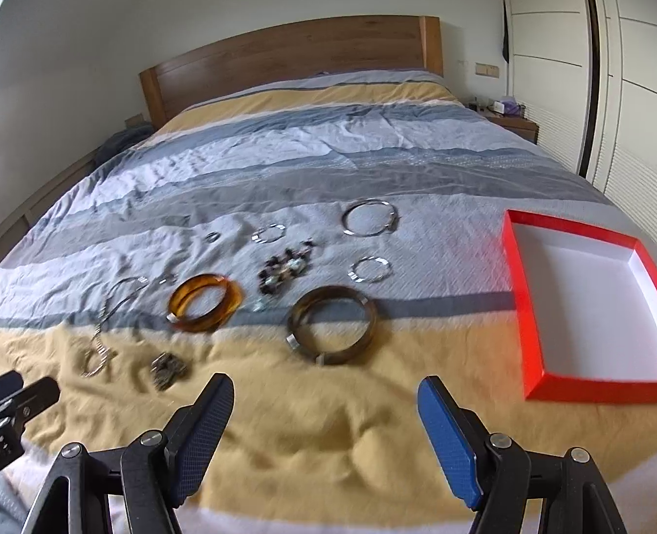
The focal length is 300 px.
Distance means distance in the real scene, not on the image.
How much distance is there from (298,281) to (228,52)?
179.0 centimetres

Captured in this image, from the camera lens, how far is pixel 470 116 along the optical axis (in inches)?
34.34

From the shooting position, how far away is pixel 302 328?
9.64 inches

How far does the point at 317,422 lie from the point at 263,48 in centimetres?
186.7

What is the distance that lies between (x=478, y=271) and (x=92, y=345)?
16.36 inches

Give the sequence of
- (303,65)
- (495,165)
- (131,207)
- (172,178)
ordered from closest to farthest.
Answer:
(495,165) → (131,207) → (172,178) → (303,65)

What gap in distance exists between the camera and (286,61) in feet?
4.715

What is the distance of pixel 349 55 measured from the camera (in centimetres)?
140.9

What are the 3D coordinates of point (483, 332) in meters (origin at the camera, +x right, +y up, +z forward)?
(0.127, -0.050, 0.218)

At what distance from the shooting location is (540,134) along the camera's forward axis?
1281 mm

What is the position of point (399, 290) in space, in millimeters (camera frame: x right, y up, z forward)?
(63, -20, 266)

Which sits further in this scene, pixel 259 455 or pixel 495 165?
pixel 495 165

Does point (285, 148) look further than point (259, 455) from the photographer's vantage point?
Yes

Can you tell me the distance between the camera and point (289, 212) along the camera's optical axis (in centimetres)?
40.1

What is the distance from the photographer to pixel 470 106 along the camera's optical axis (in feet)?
4.670

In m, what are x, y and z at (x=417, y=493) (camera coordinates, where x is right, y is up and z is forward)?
(0.053, -0.129, 0.133)

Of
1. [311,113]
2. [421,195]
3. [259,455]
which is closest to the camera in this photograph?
[259,455]

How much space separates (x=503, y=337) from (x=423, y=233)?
150mm

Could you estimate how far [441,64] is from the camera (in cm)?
138.6

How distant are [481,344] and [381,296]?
9.7 cm

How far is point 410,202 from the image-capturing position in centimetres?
38.0

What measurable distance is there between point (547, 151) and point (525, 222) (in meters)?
1.512

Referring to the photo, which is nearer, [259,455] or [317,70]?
[259,455]
